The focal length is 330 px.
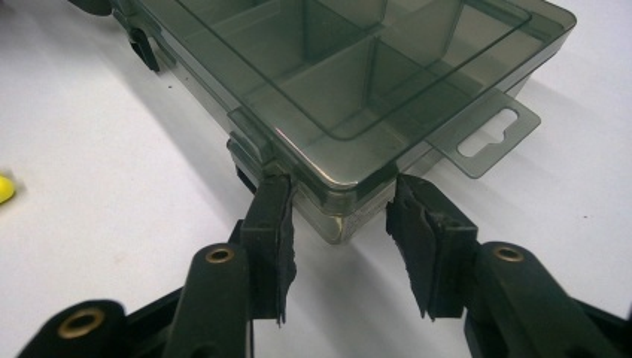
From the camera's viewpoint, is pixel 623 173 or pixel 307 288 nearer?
pixel 307 288

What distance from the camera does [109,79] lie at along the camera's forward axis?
0.186 metres

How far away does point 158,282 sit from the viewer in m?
0.122

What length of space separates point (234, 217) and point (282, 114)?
0.191 feet

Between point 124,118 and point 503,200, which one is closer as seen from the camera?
point 503,200

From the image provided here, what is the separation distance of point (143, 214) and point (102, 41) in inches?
5.48

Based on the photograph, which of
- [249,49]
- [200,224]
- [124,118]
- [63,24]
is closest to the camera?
[249,49]

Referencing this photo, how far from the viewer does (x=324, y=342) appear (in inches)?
4.34

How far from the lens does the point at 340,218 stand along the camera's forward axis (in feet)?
0.281

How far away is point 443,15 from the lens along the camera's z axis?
143 mm

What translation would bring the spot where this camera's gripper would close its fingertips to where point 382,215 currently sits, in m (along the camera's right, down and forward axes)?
(0.019, 0.009, 0.023)

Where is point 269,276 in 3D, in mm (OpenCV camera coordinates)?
(-10, 21, 70)

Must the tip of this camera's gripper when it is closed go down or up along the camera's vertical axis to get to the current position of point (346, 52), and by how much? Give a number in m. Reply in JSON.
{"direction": "up", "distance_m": 0.049}

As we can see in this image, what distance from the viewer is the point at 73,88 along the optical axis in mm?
182

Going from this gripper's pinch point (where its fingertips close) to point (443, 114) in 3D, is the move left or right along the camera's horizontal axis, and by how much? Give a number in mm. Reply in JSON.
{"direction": "right", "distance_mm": 34}

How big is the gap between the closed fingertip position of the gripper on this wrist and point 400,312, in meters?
0.046

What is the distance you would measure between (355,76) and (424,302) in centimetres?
7.6

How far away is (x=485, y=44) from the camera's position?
0.428ft

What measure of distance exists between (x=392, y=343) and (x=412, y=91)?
0.285 feet

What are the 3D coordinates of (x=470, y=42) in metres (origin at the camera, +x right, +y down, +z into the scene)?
(0.063, -0.056, 0.131)

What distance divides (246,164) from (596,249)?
0.139m

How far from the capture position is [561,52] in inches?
7.69

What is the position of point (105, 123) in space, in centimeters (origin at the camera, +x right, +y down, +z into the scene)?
(-10.9, -2.9, 16.7)

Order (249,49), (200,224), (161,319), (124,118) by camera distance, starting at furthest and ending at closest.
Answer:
(124,118), (200,224), (249,49), (161,319)

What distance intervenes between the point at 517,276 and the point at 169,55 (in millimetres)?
165

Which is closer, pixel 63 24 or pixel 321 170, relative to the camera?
pixel 321 170

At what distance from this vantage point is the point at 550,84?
0.593ft
